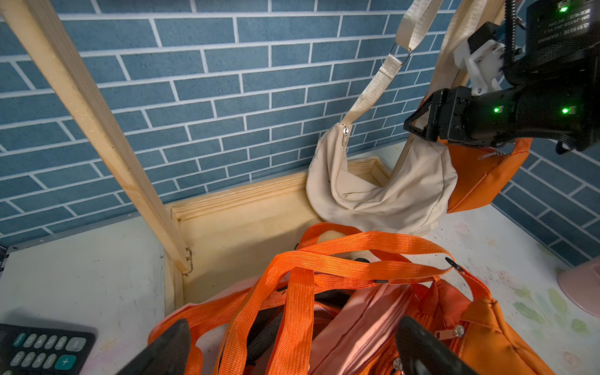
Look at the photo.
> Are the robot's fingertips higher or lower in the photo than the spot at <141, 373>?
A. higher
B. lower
A. higher
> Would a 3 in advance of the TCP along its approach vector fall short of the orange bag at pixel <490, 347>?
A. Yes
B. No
B. No
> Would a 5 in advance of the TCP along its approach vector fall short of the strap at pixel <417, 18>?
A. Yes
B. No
A. Yes
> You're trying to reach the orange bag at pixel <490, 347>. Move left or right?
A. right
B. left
A. right
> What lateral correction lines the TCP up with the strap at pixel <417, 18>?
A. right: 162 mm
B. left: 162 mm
A. right: 162 mm
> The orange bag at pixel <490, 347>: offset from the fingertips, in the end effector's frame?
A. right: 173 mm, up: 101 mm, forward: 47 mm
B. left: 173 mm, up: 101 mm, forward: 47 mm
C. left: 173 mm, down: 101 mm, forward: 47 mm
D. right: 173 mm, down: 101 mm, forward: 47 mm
D. right: 173 mm, down: 101 mm, forward: 47 mm
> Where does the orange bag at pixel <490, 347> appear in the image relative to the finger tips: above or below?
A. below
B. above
A. below
